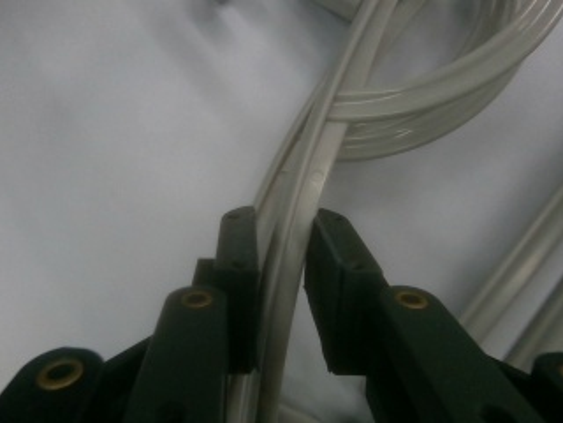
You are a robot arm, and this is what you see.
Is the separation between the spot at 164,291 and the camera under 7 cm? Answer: no
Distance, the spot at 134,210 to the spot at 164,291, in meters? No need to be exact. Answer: Just about 0.04 m.
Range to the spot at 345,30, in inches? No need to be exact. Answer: About 7 in from the camera.
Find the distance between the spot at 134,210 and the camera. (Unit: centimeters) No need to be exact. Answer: Maybe 16 cm.
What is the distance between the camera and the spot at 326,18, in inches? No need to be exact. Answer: That's 7 in.
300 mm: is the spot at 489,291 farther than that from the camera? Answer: no
